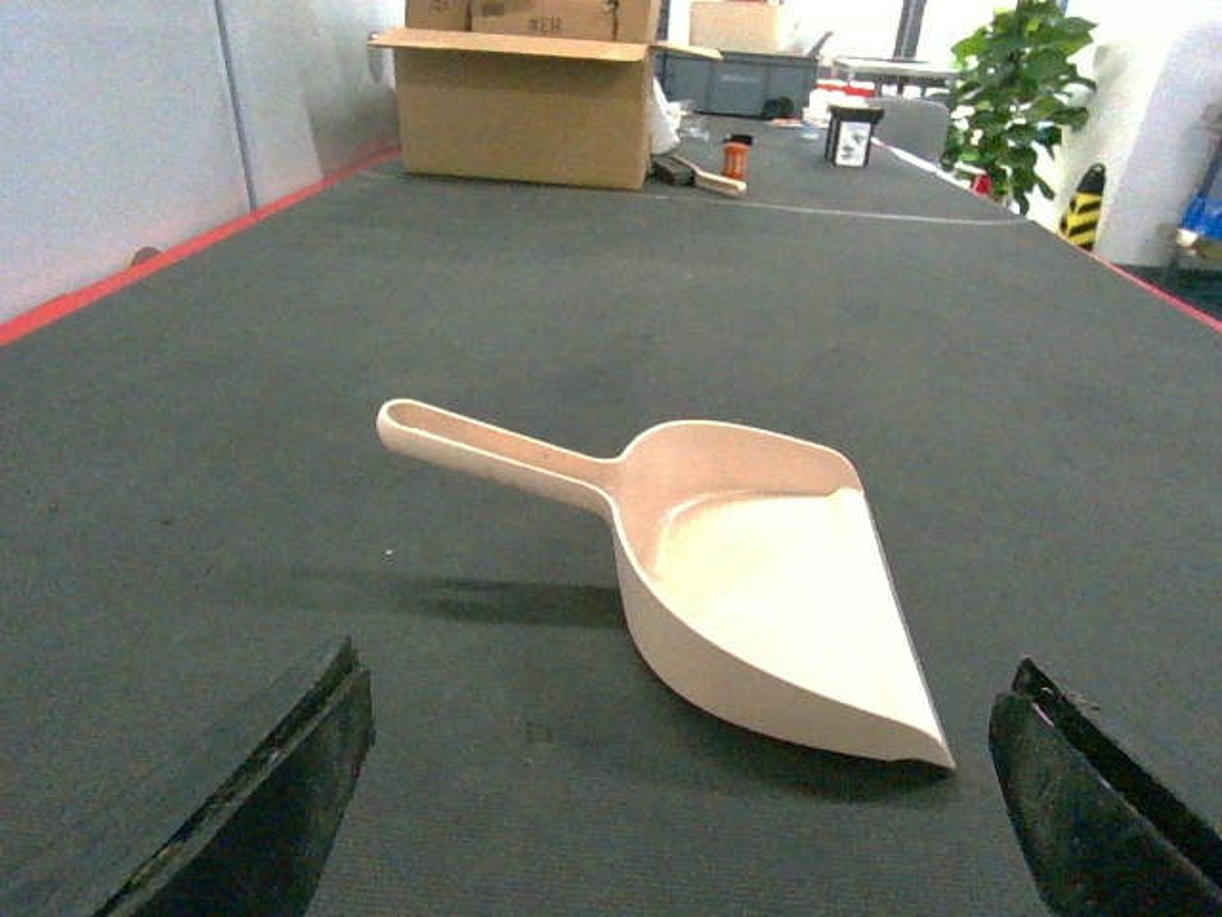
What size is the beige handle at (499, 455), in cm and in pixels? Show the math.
Actual size ~ 11.9 cm
Edges: (379, 418), (603, 487)
Size in the image = sqrt((603 - 379)**2 + (487 - 418)**2) = 234 px
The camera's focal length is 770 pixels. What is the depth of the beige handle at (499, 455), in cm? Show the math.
Depth = focal length * actual size / size in the image = 770 * 11.9 / 234 = 39.2 cm
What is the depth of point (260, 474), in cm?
51.3
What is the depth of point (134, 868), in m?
0.063
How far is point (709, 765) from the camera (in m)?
0.331
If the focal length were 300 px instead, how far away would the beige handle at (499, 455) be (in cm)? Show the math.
Depth = focal length * actual size / size in the image = 300 * 11.9 / 234 = 15.3 cm
